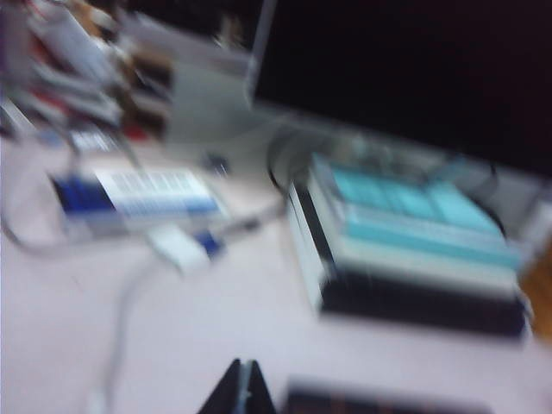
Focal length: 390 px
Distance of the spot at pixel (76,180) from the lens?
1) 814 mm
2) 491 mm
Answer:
2)
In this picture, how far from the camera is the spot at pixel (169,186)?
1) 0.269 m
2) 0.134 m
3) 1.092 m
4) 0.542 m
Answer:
4)
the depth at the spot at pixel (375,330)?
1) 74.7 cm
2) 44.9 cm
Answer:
2)
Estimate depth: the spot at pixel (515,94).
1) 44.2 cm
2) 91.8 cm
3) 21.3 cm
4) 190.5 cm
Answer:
1)
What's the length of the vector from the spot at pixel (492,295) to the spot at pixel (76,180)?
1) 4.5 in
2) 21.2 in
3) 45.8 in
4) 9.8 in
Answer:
2)
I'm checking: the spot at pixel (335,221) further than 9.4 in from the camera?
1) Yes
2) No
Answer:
1)
